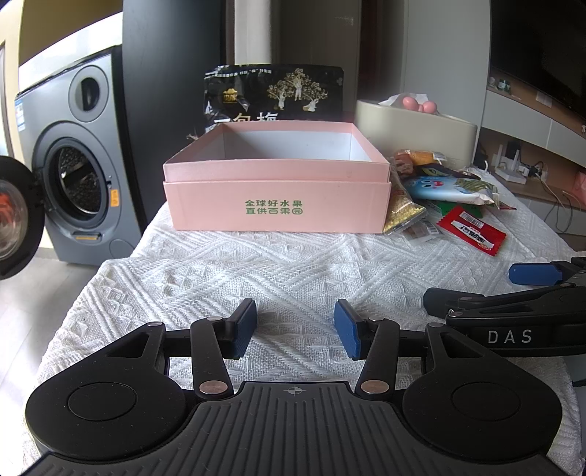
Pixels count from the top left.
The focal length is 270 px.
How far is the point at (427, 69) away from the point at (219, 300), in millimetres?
1223 millimetres

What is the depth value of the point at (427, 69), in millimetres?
It's 893 millimetres away.

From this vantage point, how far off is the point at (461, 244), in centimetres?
The depth is 23.8 centimetres.

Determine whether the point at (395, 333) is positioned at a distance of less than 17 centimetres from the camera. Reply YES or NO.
YES

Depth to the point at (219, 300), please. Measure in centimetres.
I'd estimate 17.0 centimetres.

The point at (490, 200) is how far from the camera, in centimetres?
The camera is 22.3 centimetres from the point at (490, 200).

